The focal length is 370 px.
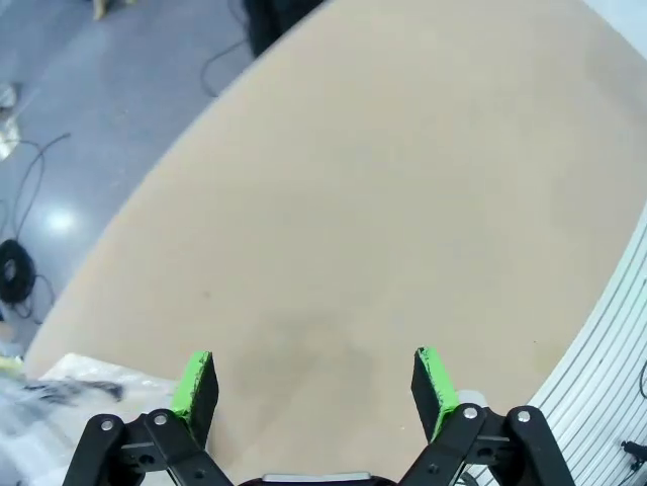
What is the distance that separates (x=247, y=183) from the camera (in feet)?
1.459

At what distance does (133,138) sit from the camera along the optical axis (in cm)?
144.3

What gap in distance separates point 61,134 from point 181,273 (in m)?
1.675

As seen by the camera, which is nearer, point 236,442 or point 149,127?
point 236,442

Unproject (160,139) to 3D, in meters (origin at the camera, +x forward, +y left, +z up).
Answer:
(1.427, 0.663, 0.475)

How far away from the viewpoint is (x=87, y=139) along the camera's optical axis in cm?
147.4

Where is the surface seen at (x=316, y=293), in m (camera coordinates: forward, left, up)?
(0.421, -0.002, -0.049)

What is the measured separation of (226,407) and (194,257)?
18.9 centimetres

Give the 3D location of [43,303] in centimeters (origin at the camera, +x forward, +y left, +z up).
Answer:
(142.9, 131.8, -25.6)

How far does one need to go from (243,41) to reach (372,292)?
1468 millimetres

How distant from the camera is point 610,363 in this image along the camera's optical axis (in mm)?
389

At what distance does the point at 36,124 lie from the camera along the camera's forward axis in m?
1.530

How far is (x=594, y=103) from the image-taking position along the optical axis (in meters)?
0.405

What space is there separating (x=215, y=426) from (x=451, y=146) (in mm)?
457

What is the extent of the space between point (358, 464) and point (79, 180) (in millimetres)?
1682

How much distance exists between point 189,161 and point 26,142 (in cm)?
186.1

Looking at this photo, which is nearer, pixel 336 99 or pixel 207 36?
pixel 336 99

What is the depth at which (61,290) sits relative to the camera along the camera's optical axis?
4.670 ft

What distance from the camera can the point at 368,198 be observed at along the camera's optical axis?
43.0cm

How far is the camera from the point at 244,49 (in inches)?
56.41

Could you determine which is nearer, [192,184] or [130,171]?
[192,184]
